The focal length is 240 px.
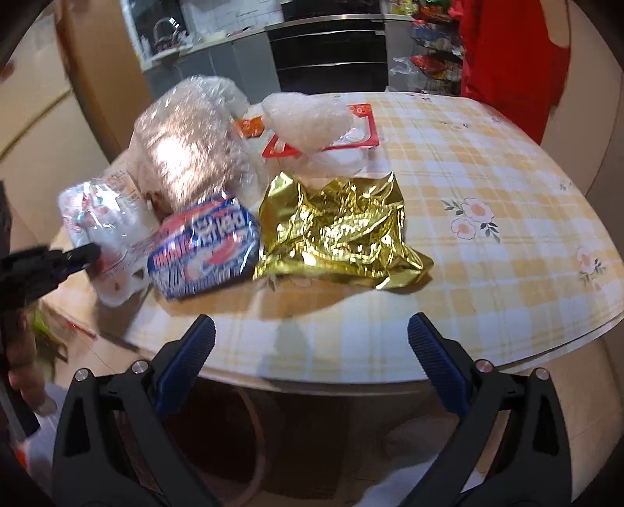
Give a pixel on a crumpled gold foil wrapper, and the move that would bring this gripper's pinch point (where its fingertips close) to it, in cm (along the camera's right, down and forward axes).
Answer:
[335,230], offset (1.8, -5.3, 7.1)

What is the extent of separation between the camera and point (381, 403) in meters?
0.465

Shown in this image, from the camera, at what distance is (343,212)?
211 mm

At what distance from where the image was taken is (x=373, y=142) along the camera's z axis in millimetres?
217

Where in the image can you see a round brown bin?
(250, 441)

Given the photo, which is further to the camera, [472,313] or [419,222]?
[419,222]

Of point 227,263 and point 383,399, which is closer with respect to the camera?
point 227,263

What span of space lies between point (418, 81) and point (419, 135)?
1.176 metres

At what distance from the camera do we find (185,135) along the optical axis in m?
0.204

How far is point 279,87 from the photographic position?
1.708m

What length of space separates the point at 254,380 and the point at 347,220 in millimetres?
150

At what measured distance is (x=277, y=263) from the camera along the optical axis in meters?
0.179

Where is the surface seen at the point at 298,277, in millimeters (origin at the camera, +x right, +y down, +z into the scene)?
(-12, 22, 194)

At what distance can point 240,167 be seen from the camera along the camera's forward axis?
21.8 cm

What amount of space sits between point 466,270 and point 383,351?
99mm

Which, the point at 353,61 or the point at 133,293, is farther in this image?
the point at 353,61

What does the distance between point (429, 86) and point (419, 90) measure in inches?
3.18

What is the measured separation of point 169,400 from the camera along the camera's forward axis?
0.200ft

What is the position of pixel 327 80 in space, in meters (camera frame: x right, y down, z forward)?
(0.122, -1.380, 1.596)
